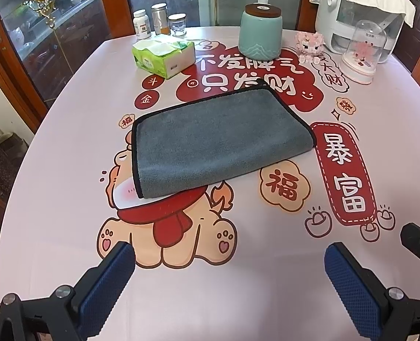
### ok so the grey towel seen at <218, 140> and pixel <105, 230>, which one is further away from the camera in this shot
grey towel seen at <218, 140>

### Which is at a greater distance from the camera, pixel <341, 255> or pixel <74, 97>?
pixel <74, 97>

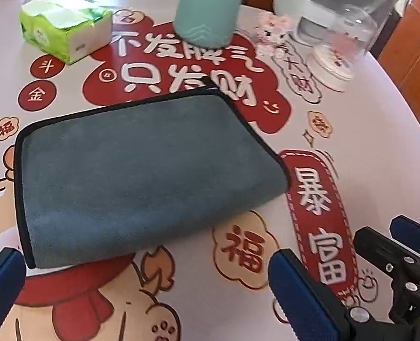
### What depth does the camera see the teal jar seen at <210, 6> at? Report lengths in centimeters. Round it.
43

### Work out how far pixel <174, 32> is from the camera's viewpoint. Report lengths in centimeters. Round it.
51

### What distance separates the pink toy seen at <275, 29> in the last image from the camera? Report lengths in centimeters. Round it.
50

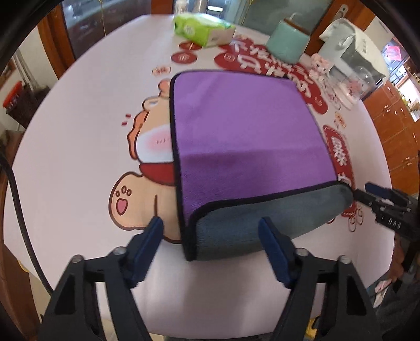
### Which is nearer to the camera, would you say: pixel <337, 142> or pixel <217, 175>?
pixel <217, 175>

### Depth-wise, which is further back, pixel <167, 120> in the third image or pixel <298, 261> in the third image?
pixel <167, 120> in the third image

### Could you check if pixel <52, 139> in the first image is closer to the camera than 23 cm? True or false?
false

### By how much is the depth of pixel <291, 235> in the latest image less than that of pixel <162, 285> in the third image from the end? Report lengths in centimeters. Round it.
10

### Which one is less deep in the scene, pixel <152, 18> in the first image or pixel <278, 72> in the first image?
pixel <278, 72> in the first image

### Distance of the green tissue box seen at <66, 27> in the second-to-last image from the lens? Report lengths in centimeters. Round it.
34

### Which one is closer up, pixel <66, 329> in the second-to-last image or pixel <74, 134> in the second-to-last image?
pixel <66, 329> in the second-to-last image

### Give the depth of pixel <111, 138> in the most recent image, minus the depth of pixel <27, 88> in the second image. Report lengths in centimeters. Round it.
-15

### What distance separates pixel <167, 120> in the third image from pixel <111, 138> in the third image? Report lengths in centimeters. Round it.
8

